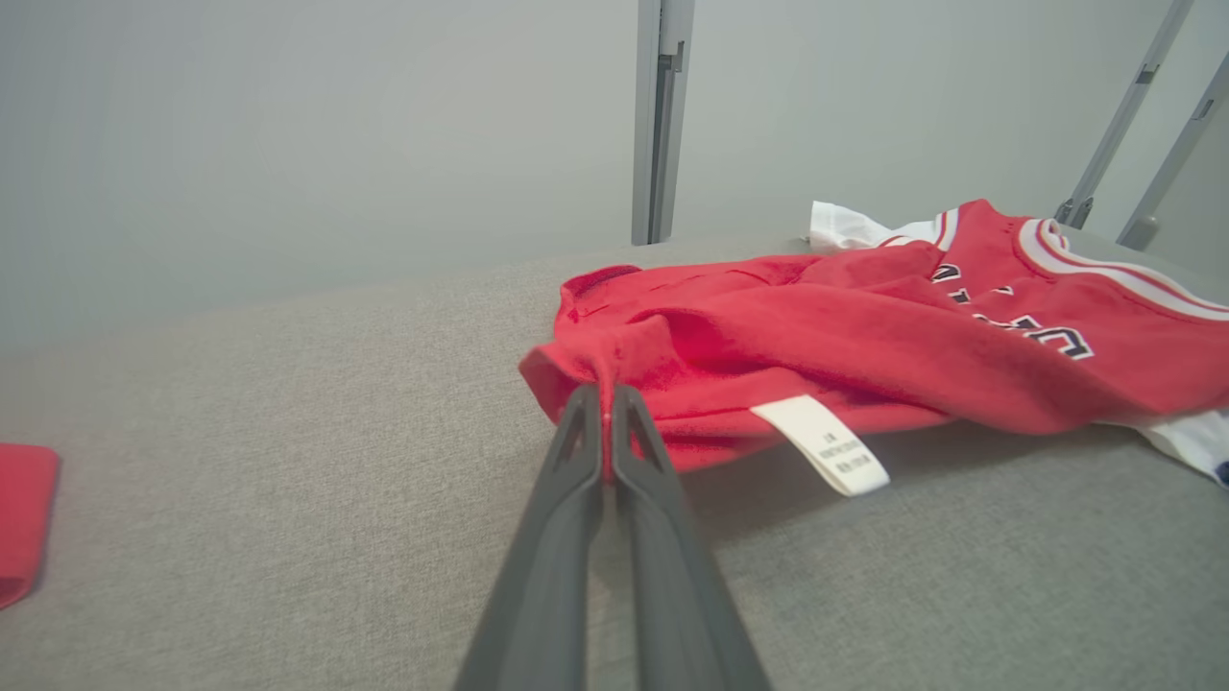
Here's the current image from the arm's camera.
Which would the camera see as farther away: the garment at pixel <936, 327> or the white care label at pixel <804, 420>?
The garment is further.

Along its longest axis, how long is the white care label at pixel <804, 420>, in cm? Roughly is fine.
Around 3 cm, longest side.

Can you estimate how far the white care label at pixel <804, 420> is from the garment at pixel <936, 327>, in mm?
About 74 mm.

